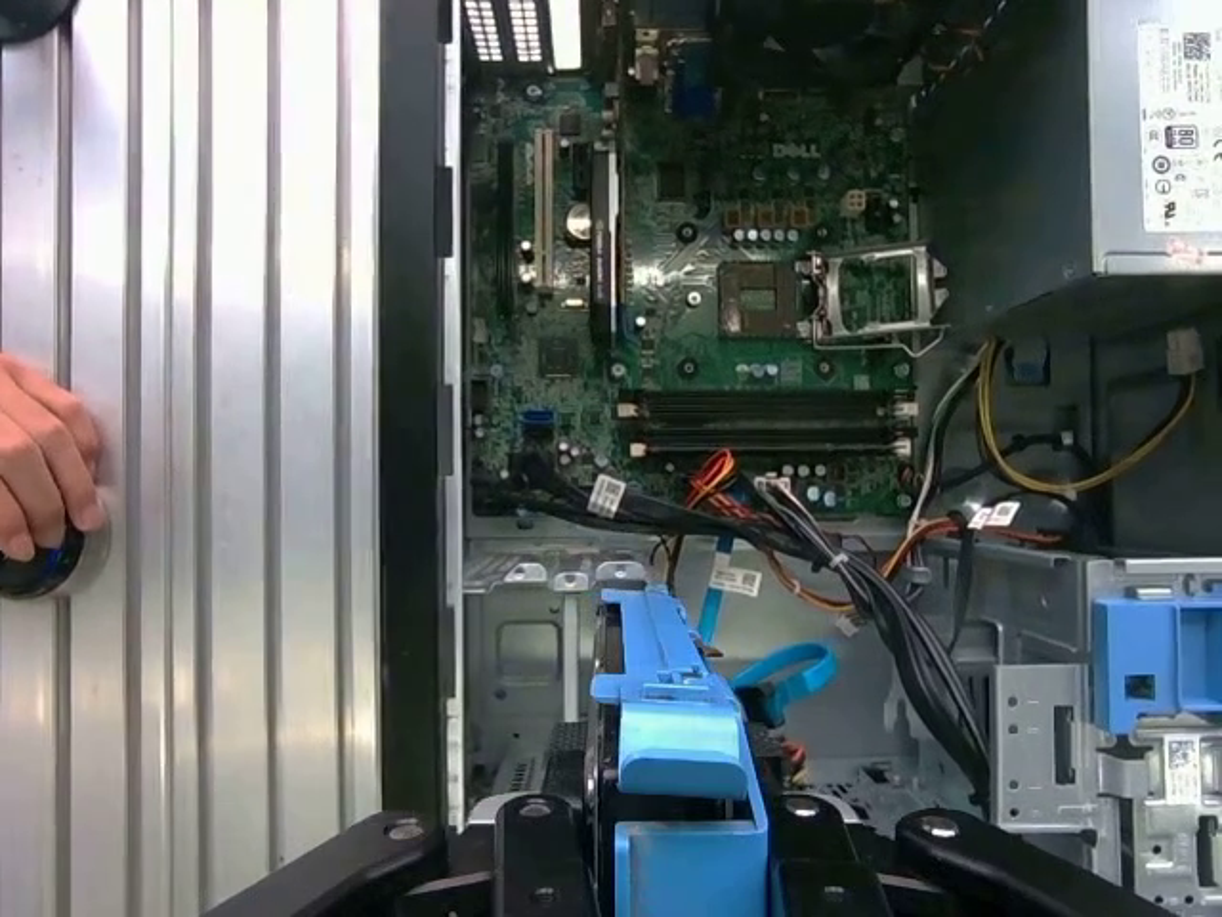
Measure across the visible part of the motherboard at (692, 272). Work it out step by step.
Real size ≈ 22.2 cm
Edges: (692, 42), (692, 469)
Size in the image = 469 - 42 = 427 px
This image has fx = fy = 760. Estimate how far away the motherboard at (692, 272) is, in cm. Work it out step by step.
Depth = focal length × real size / size in the image = 760 × 22.2 / 427 = 39.5 cm
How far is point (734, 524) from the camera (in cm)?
34.9
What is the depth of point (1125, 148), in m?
0.281
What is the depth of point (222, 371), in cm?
42.9
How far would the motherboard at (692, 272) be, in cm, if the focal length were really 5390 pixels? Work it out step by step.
Depth = focal length × real size / size in the image = 5390 × 22.2 / 427 = 280.2 cm
